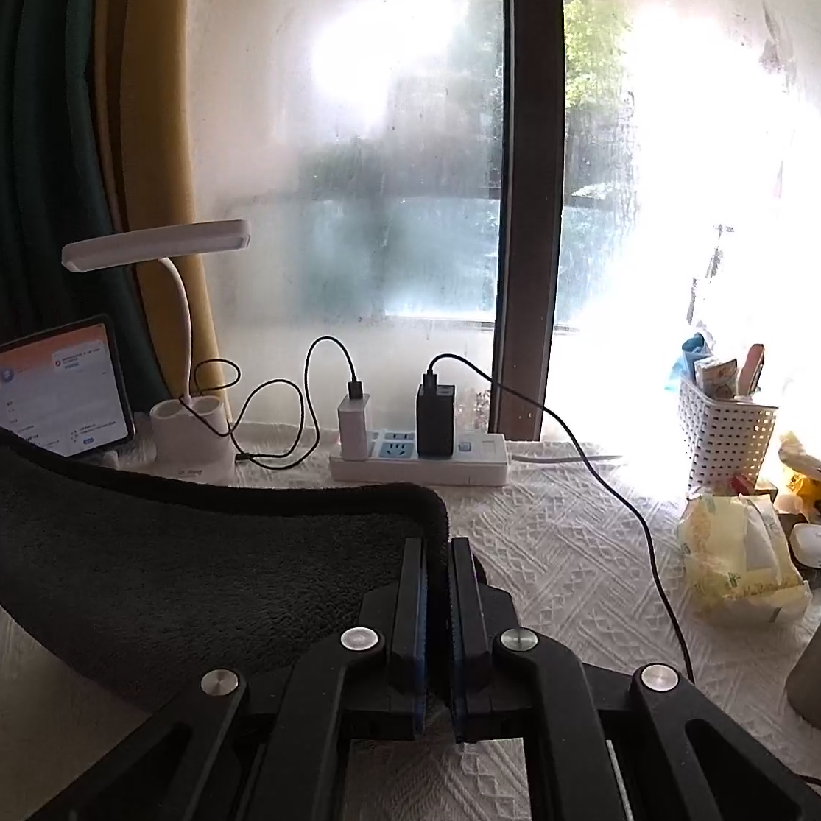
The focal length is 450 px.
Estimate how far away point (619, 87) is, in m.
0.442
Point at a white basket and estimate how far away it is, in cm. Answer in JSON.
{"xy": [728, 435], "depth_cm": 40.3}
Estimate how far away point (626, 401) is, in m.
0.658
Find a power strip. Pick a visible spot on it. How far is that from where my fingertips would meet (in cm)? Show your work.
Where the fingertips would meet: at (437, 556), depth ≈ 12.9 cm
Power strip: at (478, 462), depth ≈ 47.6 cm
Ahead = object depth − fingertip depth = 47.6 − 12.9 = 34.7 cm
Right of the fingertips ≈ 4.6 cm
Down from the fingertips ≈ -0.4 cm
Total distance = √(ahead² + right² + down²) = √(34.7² + 4.6² + (-0.4)²) = 35.0 cm
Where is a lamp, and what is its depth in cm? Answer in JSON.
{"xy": [188, 448], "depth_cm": 46.8}
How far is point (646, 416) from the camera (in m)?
0.643
